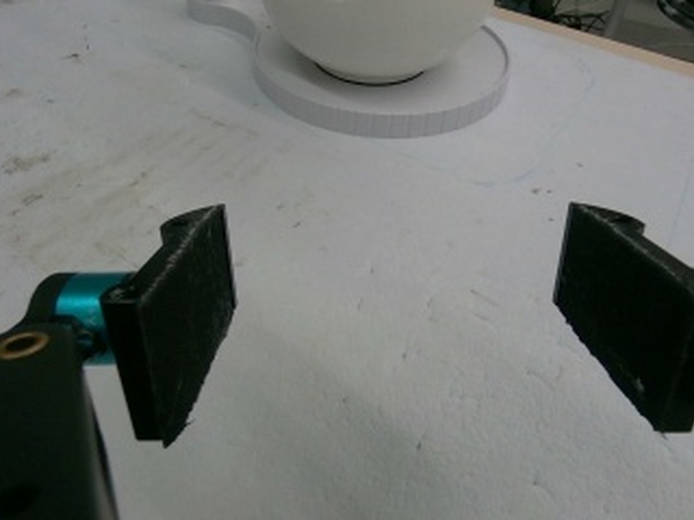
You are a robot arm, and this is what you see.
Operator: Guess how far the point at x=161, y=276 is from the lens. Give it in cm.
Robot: 7.9 cm
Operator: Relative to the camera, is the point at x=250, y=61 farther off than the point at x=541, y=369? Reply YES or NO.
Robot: YES
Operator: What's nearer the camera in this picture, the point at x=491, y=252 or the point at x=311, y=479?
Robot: the point at x=311, y=479
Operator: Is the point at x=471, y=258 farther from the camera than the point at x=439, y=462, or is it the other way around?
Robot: the point at x=471, y=258
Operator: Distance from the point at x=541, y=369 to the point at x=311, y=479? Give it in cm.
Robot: 9.0 cm
